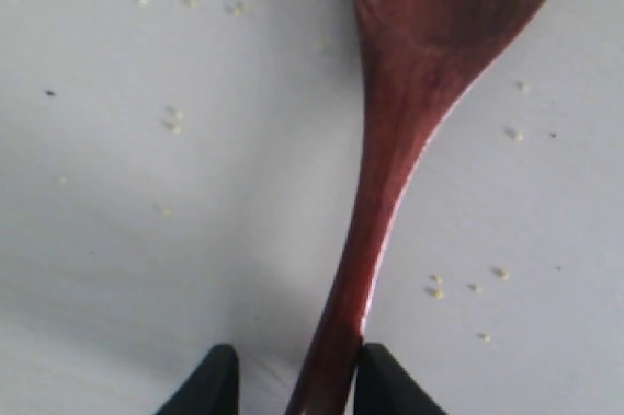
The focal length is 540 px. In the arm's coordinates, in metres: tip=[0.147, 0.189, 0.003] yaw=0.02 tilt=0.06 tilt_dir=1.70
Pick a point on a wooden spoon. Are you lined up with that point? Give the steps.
Wooden spoon: pixel (427, 48)
Spot straight below the gripper: (299, 381)
Error right in the picture ≈ 0.023 m
Error up in the picture ≈ 0.072 m
Picture right, in the arm's axes = (cos(yaw), sin(yaw)) = (cos(0.02), sin(0.02)) = (1.000, 0.020)
Picture up, in the arm's axes = (-sin(yaw), cos(yaw)) = (-0.020, 1.000)
Move = error right × picture right + error up × picture up = 0.023 × (1.000, 0.020) + 0.072 × (-0.020, 1.000) = (0.022, 0.072) m
New position = tip + move = (0.147, 0.189) + (0.022, 0.072) = (0.169, 0.261) m
Length of the move = √(0.022² + 0.072²) = 0.075 m
Lined up (within 0.02 m)? 0.075 ≥ 0.02, so no
